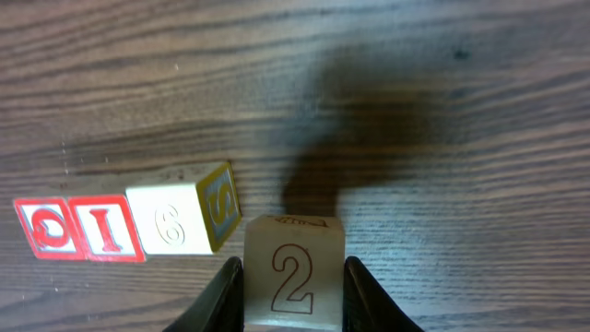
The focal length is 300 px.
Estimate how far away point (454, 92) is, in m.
0.104
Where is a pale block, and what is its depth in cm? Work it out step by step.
Location: (293, 248)
Opposite edges: (244, 270), (342, 273)
Span in pixels = √((342 − 244)² + (273 − 270)²) = 98 px
Real span ≈ 2.8 cm
Distance = focal length × real span / span in pixels = 300 × 2.8 / 98 = 8.6 cm
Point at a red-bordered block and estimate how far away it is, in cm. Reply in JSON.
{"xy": [101, 213], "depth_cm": 11.8}
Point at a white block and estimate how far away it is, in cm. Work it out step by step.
Location: (182, 199)
Opposite edges: (135, 222), (237, 202)
Span in pixels = √((237 − 135)² + (222 − 202)²) = 104 px
Real span ≈ 4.0 cm
Distance = focal length × real span / span in pixels = 300 × 4.0 / 104 = 11.5 cm
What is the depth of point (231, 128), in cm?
12.7
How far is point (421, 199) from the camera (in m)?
0.118
